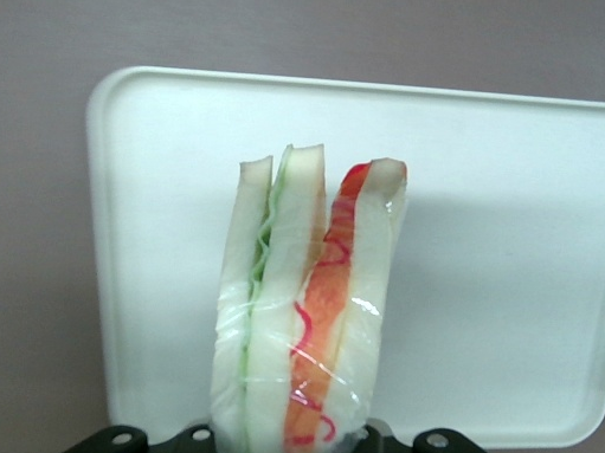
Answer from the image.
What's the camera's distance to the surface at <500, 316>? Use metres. 0.33 m
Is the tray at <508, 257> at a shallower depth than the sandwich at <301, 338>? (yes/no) No
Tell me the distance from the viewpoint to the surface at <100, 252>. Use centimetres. 31 cm
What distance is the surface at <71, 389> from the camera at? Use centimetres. 34 cm
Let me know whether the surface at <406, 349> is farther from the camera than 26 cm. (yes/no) Yes
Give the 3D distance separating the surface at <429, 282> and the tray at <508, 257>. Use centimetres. 6 cm
